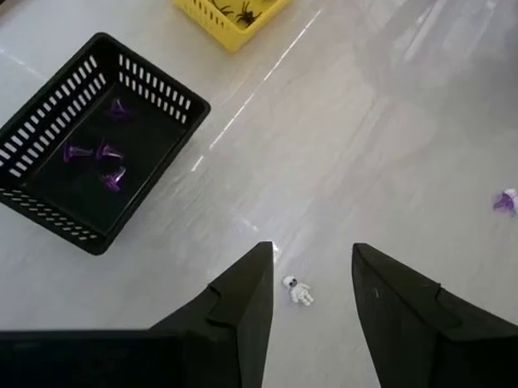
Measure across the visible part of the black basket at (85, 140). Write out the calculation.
Actual size ~ 15.4 cm
Edges: (27, 217), (145, 60)
Size in pixels = sqrt((145 - 27)**2 + (217 - 60)**2) = 196 px
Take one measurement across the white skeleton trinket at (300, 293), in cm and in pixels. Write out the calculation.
Actual size ~ 3.2 cm
Edges: (291, 276), (306, 305)
Size in pixels = sqrt((306 - 291)**2 + (305 - 276)**2) = 33 px
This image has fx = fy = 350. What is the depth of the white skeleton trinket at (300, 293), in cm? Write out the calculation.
Distance = focal length * actual size / size in pixels = 350 * 3.2 / 33 = 33.9 cm
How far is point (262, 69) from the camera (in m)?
0.389
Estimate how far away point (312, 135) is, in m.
0.390
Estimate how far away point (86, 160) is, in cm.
31.2
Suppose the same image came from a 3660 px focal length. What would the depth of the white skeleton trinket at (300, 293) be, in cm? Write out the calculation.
Distance = focal length * actual size / size in pixels = 3660 * 3.2 / 33 = 354.9 cm
